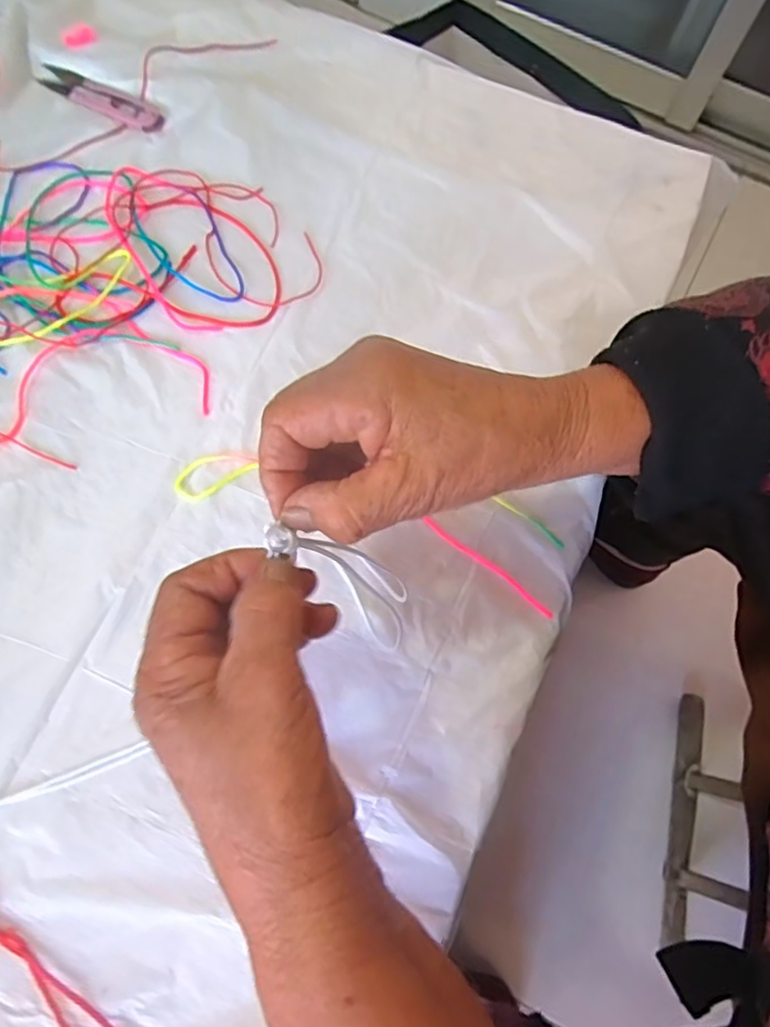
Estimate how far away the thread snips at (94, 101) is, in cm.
43.2
